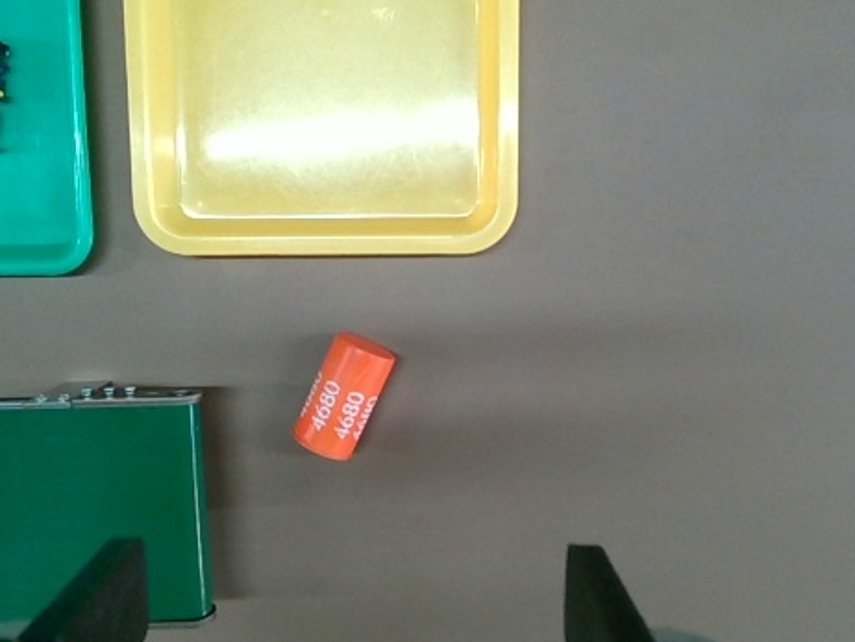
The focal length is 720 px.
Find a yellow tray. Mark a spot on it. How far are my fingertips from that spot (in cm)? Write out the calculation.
Where the fingertips would meet: pixel (362, 561), depth ≈ 16.4 cm
Yellow tray: pixel (321, 0), depth ≈ 50.0 cm
Ahead = object depth - fingertip depth = 50.0 - 16.4 = 33.6 cm
Right of the fingertips ≈ -5.2 cm
Down from the fingertips ≈ -27.0 cm
Distance = √(ahead² + right² + down²) = √(33.6² + (-5.2)² + (-27.0)²) = 43.4 cm
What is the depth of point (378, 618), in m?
0.553
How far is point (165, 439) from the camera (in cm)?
47.3
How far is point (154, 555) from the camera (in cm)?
48.1
